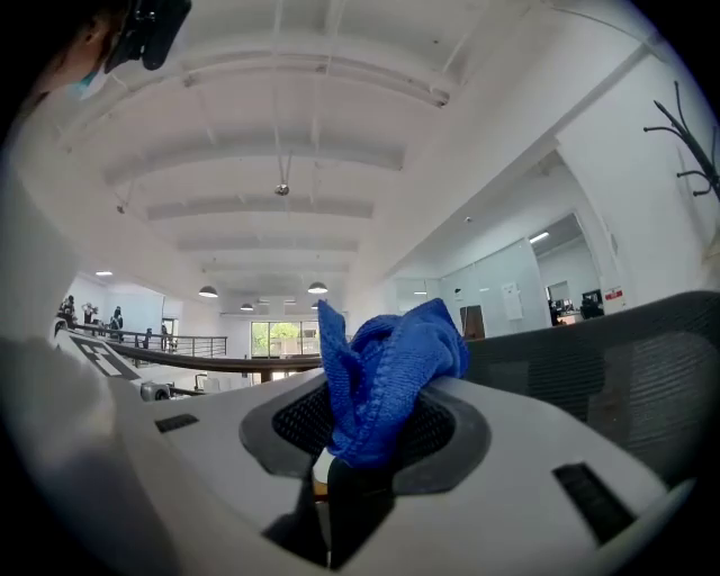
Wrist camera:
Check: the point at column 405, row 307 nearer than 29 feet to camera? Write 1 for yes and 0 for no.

1

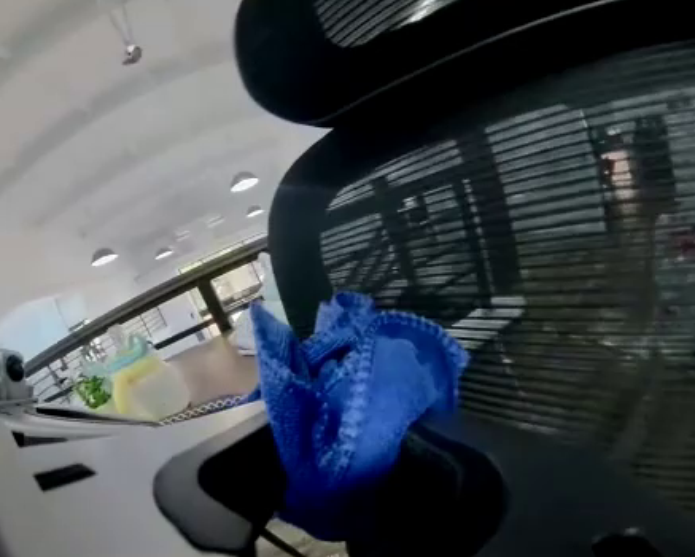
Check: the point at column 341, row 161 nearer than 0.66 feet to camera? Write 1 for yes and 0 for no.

1

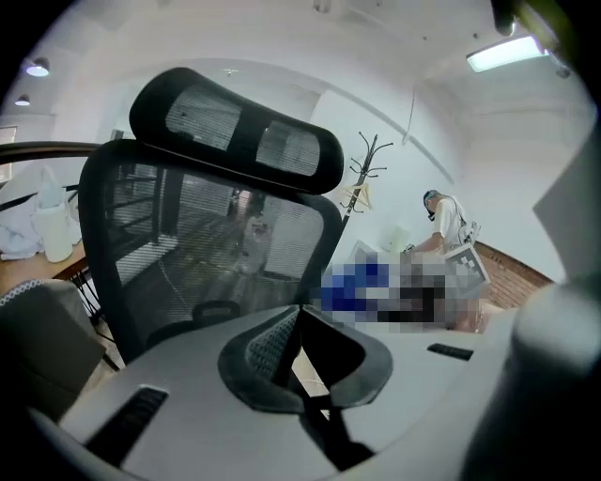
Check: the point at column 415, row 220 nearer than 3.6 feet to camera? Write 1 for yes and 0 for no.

0

